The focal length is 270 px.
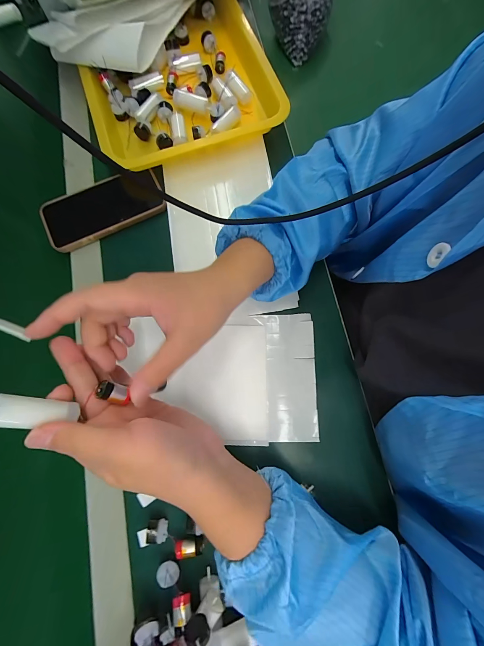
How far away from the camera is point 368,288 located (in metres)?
0.31

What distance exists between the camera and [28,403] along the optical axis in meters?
0.18

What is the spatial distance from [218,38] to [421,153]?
0.41m

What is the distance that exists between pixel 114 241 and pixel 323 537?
41.0 cm

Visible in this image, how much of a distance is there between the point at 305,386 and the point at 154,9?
56.2cm

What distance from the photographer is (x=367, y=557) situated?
22.2 cm

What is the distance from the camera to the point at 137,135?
393 mm

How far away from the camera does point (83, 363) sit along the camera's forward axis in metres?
0.21

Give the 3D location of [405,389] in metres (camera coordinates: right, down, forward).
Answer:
(0.140, 0.057, 0.232)

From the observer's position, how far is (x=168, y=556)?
0.29 metres

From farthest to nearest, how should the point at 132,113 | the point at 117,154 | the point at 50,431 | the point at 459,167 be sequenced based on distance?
1. the point at 132,113
2. the point at 117,154
3. the point at 459,167
4. the point at 50,431

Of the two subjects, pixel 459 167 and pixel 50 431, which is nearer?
pixel 50 431

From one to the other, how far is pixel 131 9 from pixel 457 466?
65.0 centimetres

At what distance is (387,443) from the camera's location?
27.6cm

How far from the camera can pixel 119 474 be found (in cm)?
17.7

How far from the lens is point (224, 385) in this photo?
1.077 feet

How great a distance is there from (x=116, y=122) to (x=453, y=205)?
453mm

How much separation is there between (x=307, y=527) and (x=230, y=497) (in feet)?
0.26

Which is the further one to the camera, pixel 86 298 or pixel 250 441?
pixel 250 441

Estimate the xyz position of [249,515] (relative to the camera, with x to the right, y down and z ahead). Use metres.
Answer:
(0.006, 0.142, 0.200)

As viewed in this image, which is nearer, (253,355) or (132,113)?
(253,355)

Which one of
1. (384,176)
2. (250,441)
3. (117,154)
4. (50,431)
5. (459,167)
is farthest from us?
(117,154)

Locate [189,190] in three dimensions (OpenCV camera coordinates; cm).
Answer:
(-8.2, -20.8, 42.6)
